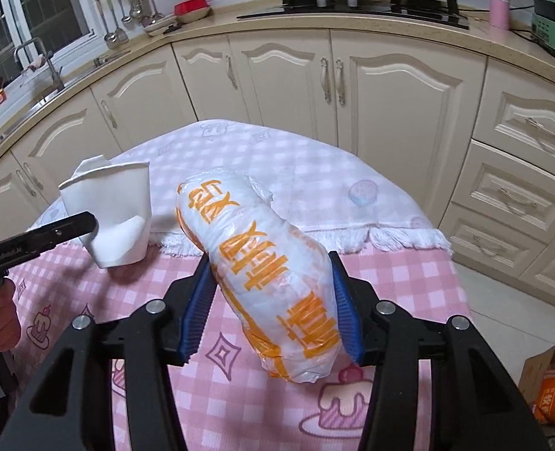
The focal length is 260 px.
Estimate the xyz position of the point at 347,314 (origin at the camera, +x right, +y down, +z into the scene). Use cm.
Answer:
(2.4, 3.2, 8.7)

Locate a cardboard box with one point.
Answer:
(535, 374)

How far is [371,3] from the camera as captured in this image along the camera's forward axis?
57.4 centimetres

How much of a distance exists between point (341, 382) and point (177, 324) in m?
0.114

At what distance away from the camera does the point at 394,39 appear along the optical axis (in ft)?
1.468

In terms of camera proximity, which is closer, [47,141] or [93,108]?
[47,141]

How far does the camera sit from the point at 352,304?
3.36 inches

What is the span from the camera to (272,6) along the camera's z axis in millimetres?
900

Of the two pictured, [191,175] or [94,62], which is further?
[94,62]

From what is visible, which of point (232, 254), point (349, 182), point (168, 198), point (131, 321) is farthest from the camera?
point (168, 198)

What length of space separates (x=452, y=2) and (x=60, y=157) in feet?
4.983

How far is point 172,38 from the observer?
886mm

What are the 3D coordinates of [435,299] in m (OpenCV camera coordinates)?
(0.109, 0.055, 0.155)

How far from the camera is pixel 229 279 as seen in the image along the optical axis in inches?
4.23

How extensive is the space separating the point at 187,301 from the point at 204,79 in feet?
3.759

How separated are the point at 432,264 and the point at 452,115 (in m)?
0.534

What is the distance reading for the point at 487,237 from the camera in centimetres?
65.9

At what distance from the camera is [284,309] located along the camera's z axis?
3.89 inches
